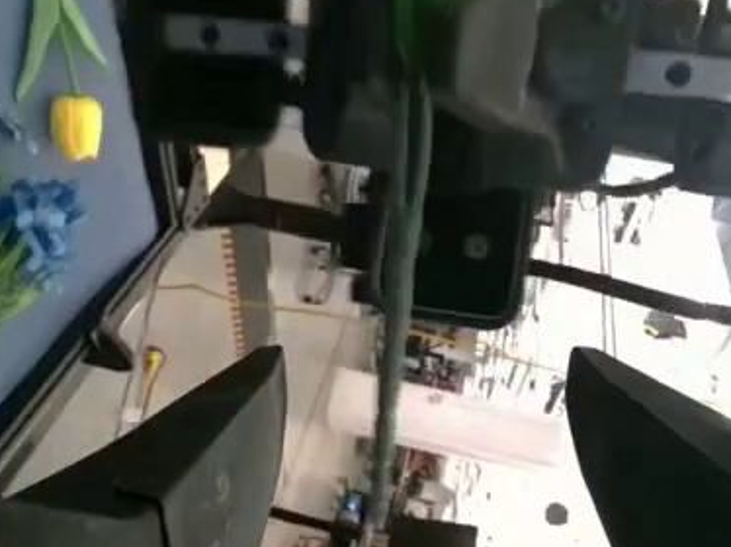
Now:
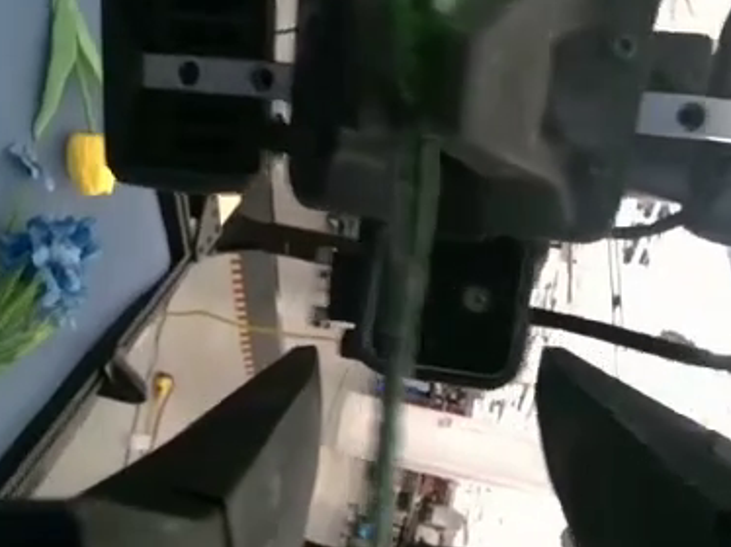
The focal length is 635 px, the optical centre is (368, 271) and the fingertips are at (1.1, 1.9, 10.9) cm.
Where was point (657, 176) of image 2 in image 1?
[647, 134]
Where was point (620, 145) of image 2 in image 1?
[608, 100]
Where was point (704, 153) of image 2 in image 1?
[691, 111]
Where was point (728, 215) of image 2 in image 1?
[713, 172]
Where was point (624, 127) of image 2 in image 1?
[612, 84]
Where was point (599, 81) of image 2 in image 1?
[588, 39]
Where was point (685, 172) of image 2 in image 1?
[673, 130]
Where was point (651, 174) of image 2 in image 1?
[641, 132]
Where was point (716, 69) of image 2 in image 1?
[703, 29]
